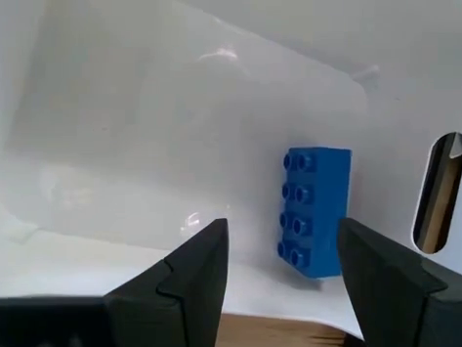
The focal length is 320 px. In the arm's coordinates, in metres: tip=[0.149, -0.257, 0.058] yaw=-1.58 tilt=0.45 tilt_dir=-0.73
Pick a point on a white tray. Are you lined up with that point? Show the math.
White tray: pixel (133, 137)
Going straight down, the gripper lands at: (233, 206)
Gap right in the picture: about -0.053 m
Gap up in the picture: about 0.037 m
Picture right, in the arm's axes = (cos(yaw), sin(yaw)) = (cos(-1.58), sin(-1.58)) = (-0.009, -1.000)
Picture up, in the arm's axes = (-sin(yaw), cos(yaw)) = (1.000, -0.009)
Move = gap right * picture right + gap up * picture up = -0.053 * (-0.009, -1.000) + 0.037 * (1.000, -0.009) = (0.037, 0.053) m
Goal = tip + move = (0.149, -0.257) + (0.037, 0.053) = (0.186, -0.204) m
Distance to move = sqrt(0.037^2 + 0.053^2) = 0.065 m
Lined up (within 0.02 m)? 0.065 >= 0.02, so no
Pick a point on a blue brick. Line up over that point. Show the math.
Blue brick: pixel (315, 210)
Going straight down, the gripper lands at: (233, 206)
Gap right in the picture: about 0.035 m
Gap up in the picture: about -0.001 m
Picture right, in the arm's axes = (cos(yaw), sin(yaw)) = (cos(-1.58), sin(-1.58)) = (-0.009, -1.000)
Picture up, in the arm's axes = (-sin(yaw), cos(yaw)) = (1.000, -0.009)
Move = gap right * picture right + gap up * picture up = 0.035 * (-0.009, -1.000) + (-0.001) * (1.000, -0.009) = (-0.001, -0.035) m
Goal = tip + move = (0.149, -0.257) + (-0.001, -0.035) = (0.148, -0.292) m
Distance to move = sqrt((-0.001)^2 + (-0.035)^2) = 0.035 m
Lined up already (within 0.02 m)? 0.035 >= 0.02, so no
